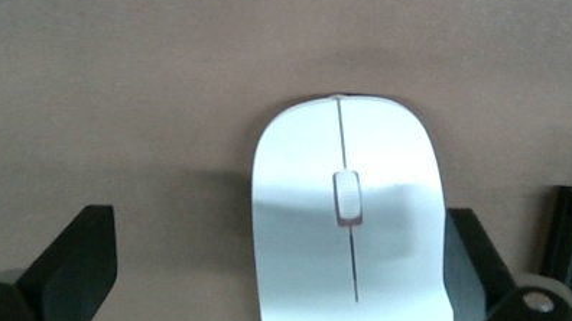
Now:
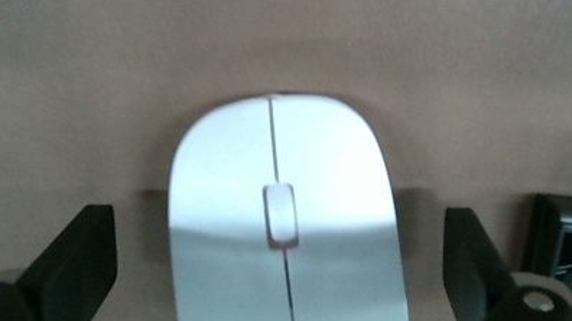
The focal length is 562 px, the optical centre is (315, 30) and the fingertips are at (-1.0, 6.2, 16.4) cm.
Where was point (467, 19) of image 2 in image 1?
[505, 34]
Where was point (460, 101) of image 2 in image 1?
[497, 105]
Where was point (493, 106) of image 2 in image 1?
[525, 109]
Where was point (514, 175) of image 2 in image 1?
[542, 170]
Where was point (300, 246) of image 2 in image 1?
[363, 223]
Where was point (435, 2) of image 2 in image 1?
[478, 18]
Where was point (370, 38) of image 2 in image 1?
[422, 48]
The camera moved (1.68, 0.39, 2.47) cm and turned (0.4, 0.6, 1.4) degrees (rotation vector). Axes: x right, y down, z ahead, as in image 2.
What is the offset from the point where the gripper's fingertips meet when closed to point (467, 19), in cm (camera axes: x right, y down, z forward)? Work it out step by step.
In image 1: (505, 34)
Lens distortion: small
Without the rotation = (505, 34) rotated by (-0.4, -0.6, -1.4) degrees = (499, 33)
Disparity in x = 499 - 467 = 32 px
Pixels from centre = 499 - 315 = 184 px
Depth = (focal length * move right - pixels from centre * move ahead) / disparity = (562 * 1.68 - 184 * 2.47) / 32 = (944.16 - 454.48) / 32 = 489.68 / 32 = 15.3 cm
Right of the camera = (x - centre x) * depth / focal length = (467 - 315) * 15.3 / 562 = 4.1 cm
Down from the camera = (y - centre y) * depth / focal length = (19 - 30) * 15.3 / 562 = -0.3 cm
From the fingertips = (right, down, depth) - fingertips = (4.1, -0.3, 15.3) - (-1.0, 6.2, 16.4) = (5.1, -6.5, -1.1) cm
Is that point where the fingertips would close? no
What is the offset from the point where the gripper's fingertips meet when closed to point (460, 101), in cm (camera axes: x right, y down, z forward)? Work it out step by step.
In image 1: (497, 105)
Lens distortion: small
Without the rotation = (497, 105) rotated by (-0.4, -0.6, -1.4) degrees = (493, 104)
Disparity in x = 493 - 460 = 33 px
Pixels from centre = 493 - 315 = 178 px
Depth = (focal length * move right - pixels from centre * move ahead) / disparity = (562 * 1.68 - 178 * 2.47) / 33 = (944.16 - 439.66) / 33 = 504.5 / 33 = 15.3 cm
Right of the camera = (x - centre x) * depth / focal length = (460 - 315) * 15.3 / 562 = 3.9 cm
Down from the camera = (y - centre y) * depth / focal length = (101 - 30) * 15.3 / 562 = 1.9 cm
From the fingertips = (right, down, depth) - fingertips = (3.9, 1.9, 15.3) - (-1.0, 6.2, 16.4) = (4.9, -4.3, -1.1) cm
Is that point where the fingertips would close? no
